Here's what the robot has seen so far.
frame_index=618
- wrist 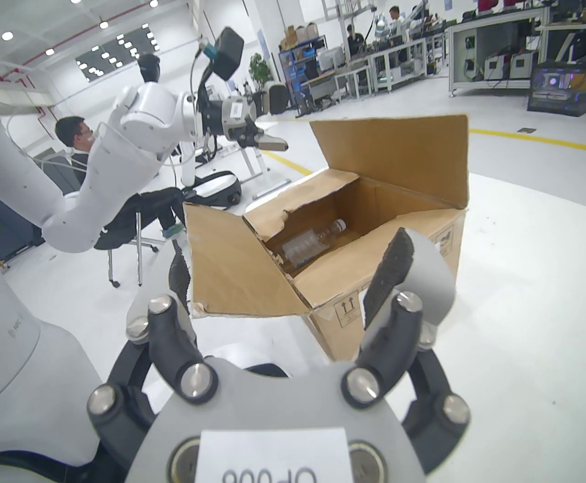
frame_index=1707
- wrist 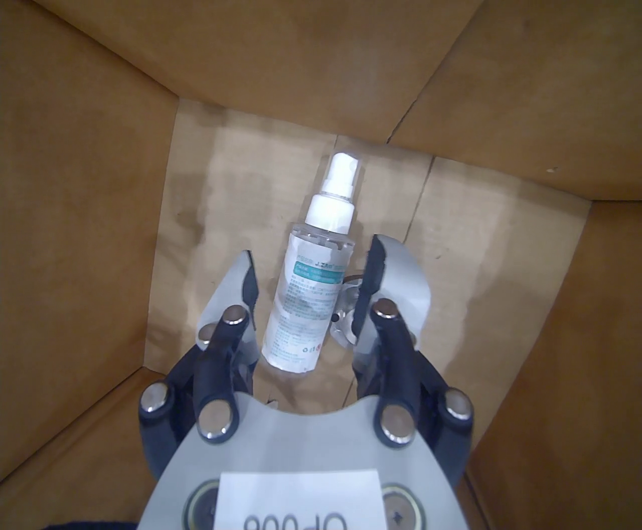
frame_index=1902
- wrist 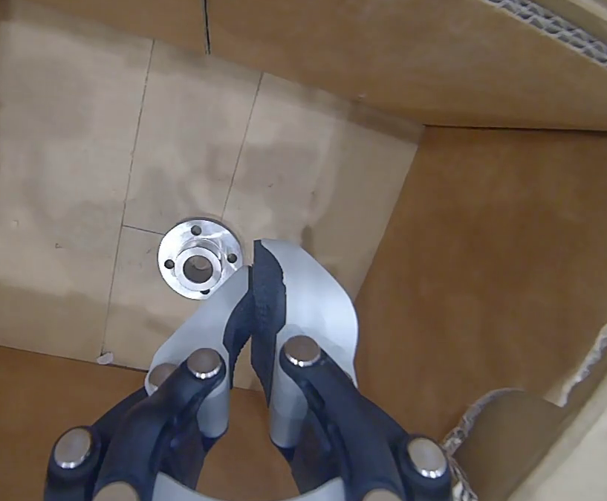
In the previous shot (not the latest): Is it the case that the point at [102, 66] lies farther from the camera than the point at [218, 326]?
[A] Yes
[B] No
A

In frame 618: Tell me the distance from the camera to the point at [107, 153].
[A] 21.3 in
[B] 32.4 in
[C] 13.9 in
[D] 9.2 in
C

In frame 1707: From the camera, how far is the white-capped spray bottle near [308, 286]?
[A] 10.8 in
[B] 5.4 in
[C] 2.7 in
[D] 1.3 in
B

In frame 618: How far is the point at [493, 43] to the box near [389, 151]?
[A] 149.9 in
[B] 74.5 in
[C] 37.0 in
A

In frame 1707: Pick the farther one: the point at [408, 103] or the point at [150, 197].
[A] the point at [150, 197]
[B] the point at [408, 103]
A

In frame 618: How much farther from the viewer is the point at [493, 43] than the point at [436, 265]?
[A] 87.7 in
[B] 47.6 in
A

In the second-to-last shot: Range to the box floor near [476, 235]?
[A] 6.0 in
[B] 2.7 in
A

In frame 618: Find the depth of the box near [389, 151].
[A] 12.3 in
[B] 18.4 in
A

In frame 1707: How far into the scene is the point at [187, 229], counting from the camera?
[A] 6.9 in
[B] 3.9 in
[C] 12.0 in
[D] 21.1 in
A

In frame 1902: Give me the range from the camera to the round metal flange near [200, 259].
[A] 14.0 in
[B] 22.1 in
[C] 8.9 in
C

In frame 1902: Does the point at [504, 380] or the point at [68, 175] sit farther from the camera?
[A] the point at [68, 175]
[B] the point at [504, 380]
A

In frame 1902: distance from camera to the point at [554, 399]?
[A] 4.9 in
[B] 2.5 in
A

